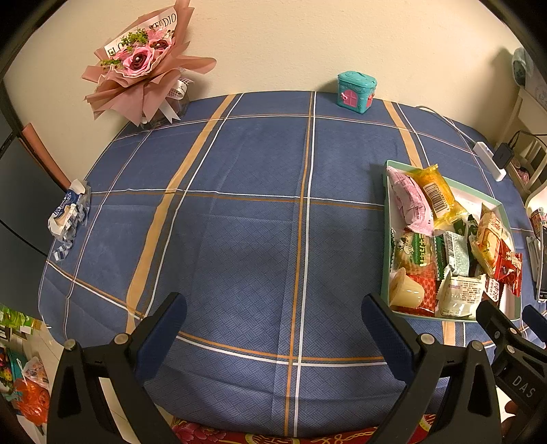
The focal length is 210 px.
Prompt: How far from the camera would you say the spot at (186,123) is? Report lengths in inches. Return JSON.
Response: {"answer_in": 17.5}

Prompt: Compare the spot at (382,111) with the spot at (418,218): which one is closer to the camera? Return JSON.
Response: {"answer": "spot at (418,218)"}

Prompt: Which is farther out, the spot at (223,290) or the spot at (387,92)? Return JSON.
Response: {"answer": "spot at (387,92)"}

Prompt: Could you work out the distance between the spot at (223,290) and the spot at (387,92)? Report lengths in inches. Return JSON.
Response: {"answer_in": 24.1}

